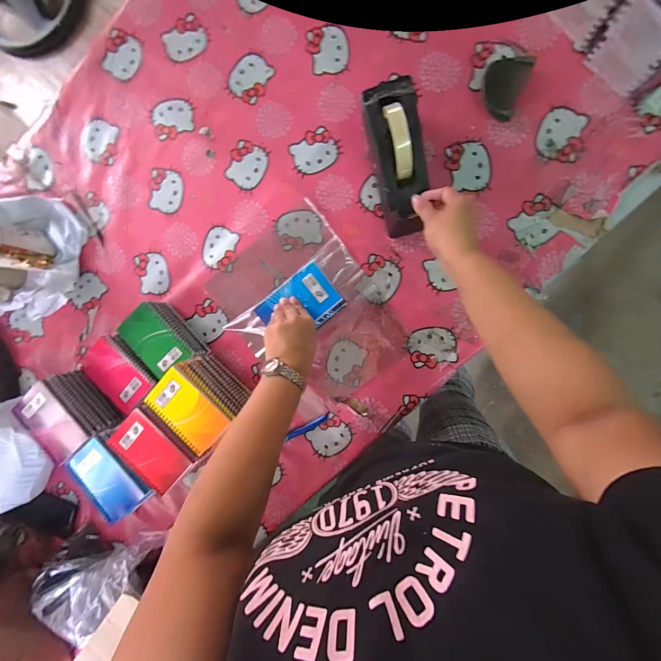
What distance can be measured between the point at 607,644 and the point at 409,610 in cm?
9.7

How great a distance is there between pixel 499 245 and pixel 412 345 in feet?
0.719

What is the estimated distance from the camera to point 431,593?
191 mm

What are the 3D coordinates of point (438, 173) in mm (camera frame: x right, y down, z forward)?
(180, -261, 518)

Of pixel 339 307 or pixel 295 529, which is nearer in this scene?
pixel 295 529

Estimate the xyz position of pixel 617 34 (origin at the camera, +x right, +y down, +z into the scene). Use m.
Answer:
(0.393, -0.404, 0.425)

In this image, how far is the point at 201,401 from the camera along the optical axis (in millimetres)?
501

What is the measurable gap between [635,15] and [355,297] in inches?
20.13

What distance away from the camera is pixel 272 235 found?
57.4 centimetres

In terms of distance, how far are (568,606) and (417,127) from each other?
20.77 inches

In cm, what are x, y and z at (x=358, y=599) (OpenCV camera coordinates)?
(1.8, 17.2, 19.9)

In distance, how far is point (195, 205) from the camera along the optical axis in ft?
1.941

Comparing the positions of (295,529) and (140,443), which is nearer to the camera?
(295,529)

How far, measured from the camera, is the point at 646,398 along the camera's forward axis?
43.17 inches

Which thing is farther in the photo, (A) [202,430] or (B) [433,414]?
(B) [433,414]

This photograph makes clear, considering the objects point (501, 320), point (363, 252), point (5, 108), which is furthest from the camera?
point (5, 108)

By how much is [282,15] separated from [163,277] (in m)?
0.507

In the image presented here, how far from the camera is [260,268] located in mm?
582

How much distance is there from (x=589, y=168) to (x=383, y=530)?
0.619 metres

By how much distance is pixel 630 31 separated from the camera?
40.9cm

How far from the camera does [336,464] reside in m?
0.582

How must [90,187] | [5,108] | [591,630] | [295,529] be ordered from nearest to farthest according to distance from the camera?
[591,630] → [295,529] → [90,187] → [5,108]

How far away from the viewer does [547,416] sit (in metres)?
0.314
